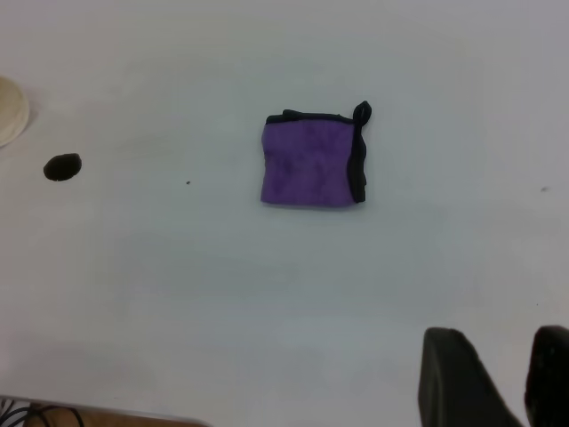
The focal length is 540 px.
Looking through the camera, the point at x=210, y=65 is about 690 mm away.
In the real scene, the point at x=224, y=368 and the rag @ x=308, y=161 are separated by 234 mm, point to point.
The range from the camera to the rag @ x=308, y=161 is 583 mm.
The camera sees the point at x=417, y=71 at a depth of 651 mm.
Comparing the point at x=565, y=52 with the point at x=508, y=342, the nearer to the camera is the point at x=508, y=342.
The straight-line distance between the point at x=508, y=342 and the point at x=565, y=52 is 377 mm.
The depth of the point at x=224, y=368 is 483 mm.
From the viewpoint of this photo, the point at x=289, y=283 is 521 mm away.
